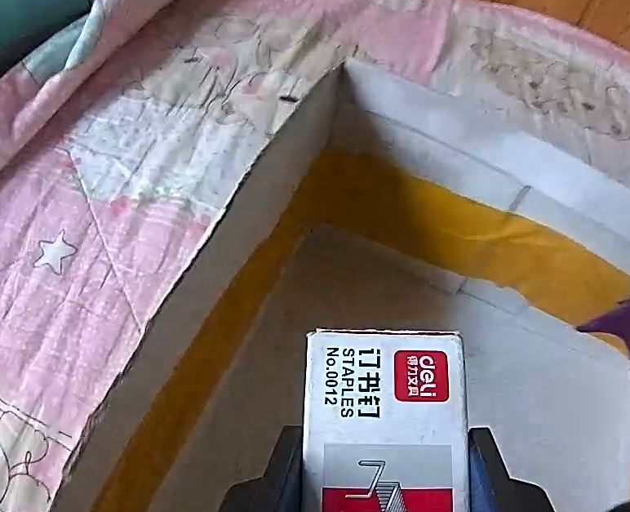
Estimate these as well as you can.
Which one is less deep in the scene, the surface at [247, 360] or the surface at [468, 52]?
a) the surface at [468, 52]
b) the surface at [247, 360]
b
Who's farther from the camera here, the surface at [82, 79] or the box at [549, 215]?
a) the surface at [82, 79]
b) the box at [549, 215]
a
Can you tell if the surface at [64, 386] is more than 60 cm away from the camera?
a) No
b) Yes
a
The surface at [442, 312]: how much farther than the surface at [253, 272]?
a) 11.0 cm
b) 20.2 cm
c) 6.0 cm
c
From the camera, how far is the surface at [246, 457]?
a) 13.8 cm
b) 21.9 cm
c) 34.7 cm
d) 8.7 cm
b
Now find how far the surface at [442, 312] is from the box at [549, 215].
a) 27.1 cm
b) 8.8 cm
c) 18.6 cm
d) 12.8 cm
b
